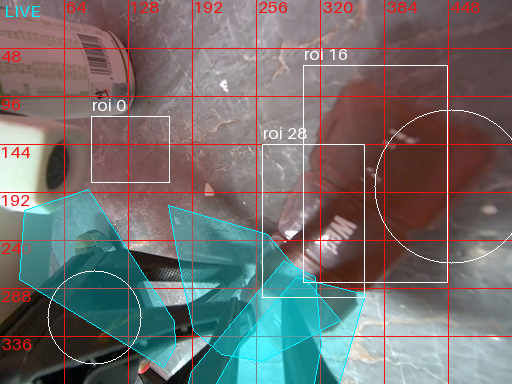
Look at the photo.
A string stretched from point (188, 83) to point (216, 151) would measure 38 millimetres.
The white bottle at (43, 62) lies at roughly 111 millimetres from the camera.
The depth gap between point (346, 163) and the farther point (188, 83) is 54 millimetres.
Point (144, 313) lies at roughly 93 millimetres from the camera.
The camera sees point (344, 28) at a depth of 74 millimetres.
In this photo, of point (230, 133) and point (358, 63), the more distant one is point (230, 133).
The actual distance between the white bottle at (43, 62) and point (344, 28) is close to 145 millimetres.
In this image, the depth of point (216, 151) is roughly 125 millimetres.
